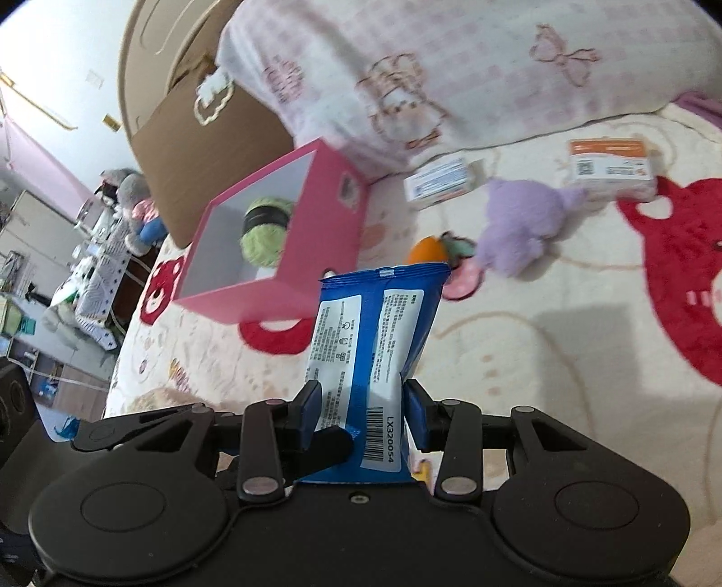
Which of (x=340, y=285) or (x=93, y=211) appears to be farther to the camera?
(x=93, y=211)

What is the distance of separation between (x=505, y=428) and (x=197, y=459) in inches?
3.04

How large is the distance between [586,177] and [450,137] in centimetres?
16.8

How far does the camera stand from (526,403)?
0.227 metres

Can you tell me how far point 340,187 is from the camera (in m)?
0.386

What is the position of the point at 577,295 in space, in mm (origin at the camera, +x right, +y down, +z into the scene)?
(171, -15, 226)

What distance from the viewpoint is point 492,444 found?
0.085 metres

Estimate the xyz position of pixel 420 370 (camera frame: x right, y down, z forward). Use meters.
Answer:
(0.054, 0.050, 0.294)

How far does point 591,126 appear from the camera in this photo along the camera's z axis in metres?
0.250

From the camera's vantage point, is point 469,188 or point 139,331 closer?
point 469,188

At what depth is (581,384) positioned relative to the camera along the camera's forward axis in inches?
8.06

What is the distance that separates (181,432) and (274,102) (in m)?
0.484

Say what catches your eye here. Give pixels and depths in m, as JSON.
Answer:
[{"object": "orange-topped box", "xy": [609, 170], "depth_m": 0.209}, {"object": "purple plush", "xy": [524, 221], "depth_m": 0.251}, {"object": "small white box", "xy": [440, 181], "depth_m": 0.334}]

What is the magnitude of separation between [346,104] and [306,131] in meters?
0.076

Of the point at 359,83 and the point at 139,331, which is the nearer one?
the point at 359,83

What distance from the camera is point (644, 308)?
0.607 ft

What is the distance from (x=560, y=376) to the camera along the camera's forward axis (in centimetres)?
21.7

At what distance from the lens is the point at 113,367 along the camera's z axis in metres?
1.301
